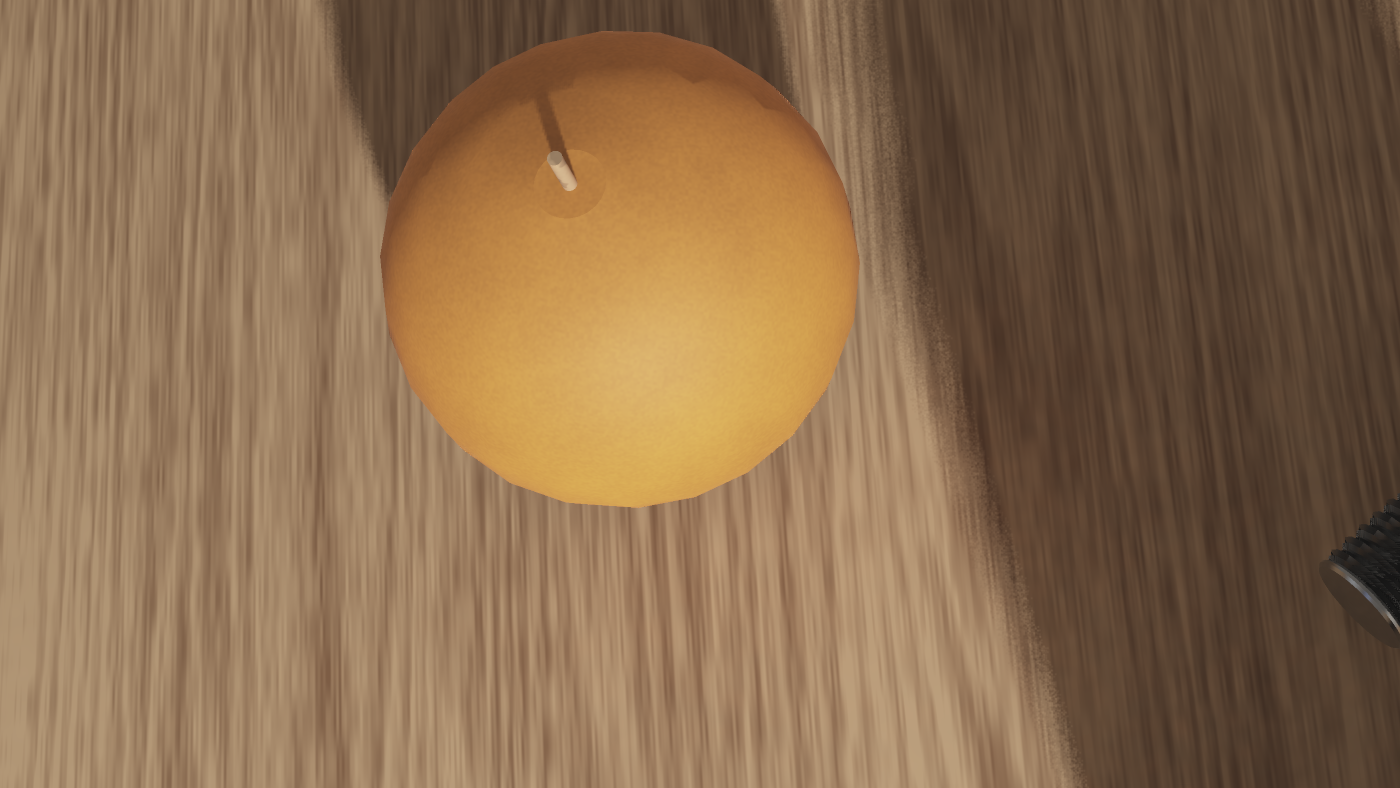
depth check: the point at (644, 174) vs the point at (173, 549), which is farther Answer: point at (173, 549)
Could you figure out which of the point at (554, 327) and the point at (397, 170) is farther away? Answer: point at (397, 170)
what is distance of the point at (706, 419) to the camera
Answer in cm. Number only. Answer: 38
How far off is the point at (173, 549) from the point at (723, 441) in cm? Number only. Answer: 13
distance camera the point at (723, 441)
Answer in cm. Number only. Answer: 39
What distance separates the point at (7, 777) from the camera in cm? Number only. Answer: 44
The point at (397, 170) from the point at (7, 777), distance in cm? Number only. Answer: 14
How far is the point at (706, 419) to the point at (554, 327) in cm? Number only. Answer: 3
